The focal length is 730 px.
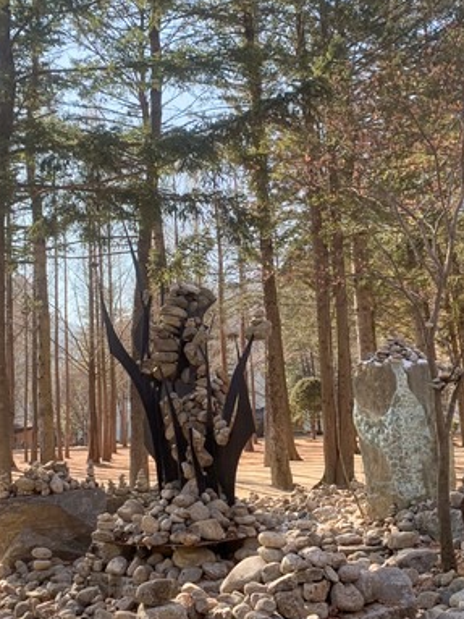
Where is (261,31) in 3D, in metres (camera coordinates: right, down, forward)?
(0.45, -4.33, 11.37)

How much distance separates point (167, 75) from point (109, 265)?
1036 cm

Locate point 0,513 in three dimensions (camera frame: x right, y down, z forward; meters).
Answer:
(-1.93, 1.70, 6.08)

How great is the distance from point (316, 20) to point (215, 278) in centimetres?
728

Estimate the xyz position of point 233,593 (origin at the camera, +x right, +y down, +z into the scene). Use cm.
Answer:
(1, 152, 396)

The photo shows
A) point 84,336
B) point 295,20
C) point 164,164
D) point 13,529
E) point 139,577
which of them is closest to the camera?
point 139,577

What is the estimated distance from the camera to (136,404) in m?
10.5

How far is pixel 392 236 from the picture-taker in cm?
981

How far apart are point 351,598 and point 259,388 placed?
38426mm

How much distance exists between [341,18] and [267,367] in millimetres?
5381

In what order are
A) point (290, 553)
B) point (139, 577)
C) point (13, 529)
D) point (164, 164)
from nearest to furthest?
point (290, 553) → point (139, 577) → point (13, 529) → point (164, 164)

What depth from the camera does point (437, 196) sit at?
6.17 metres

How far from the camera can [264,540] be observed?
4138mm

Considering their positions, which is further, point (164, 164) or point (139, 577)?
point (164, 164)

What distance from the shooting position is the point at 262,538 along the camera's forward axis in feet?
13.6

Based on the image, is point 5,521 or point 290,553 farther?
point 5,521

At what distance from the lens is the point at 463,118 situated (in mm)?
5490

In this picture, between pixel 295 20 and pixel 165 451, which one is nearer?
pixel 165 451

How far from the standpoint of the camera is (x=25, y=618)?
4.53 metres

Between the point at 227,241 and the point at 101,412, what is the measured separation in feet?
40.8

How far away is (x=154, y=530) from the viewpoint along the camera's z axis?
507 cm

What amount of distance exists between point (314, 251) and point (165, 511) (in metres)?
6.99

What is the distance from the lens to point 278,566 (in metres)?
3.83
